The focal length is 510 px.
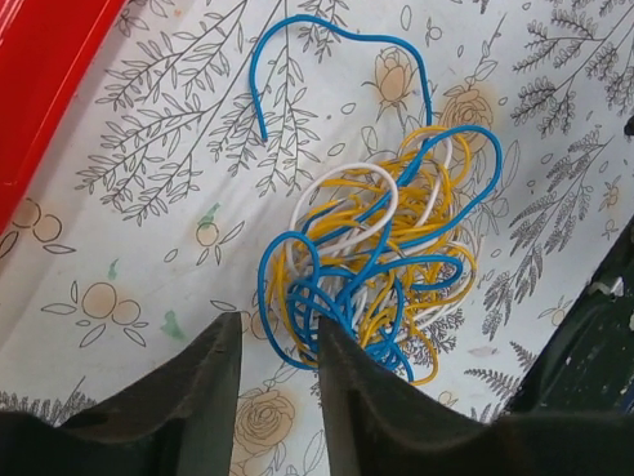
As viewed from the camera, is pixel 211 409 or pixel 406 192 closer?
pixel 211 409

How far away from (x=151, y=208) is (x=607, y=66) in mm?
209

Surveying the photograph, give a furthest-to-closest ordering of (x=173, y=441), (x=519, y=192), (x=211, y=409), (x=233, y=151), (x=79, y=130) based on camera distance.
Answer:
(x=519, y=192) → (x=233, y=151) → (x=79, y=130) → (x=211, y=409) → (x=173, y=441)

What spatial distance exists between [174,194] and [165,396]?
10.0cm

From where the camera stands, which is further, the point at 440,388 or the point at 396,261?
the point at 440,388

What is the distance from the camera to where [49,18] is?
0.365 ft

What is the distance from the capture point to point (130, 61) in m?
0.157

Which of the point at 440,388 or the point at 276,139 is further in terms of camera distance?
the point at 440,388

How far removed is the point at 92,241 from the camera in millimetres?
162

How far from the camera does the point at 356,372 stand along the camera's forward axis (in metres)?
0.097

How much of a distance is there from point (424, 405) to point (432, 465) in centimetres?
3.9

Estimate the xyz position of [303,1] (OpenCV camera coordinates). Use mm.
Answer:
(-5, -80, 176)

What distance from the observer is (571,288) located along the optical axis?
0.258m

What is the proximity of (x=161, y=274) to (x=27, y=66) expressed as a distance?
81 mm

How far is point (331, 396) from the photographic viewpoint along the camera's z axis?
105 millimetres

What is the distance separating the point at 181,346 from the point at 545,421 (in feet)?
0.535

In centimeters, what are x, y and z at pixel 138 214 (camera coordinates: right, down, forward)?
(-6.0, -0.8, 16.6)

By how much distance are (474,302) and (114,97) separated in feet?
0.567

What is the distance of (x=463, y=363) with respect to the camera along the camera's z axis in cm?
23.9

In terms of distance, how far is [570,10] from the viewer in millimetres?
223

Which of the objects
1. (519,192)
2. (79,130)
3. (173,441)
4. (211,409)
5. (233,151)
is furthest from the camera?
(519,192)

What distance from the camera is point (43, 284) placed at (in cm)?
15.8

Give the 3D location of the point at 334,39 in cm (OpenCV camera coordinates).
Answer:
(0.6, -7.0, 18.3)
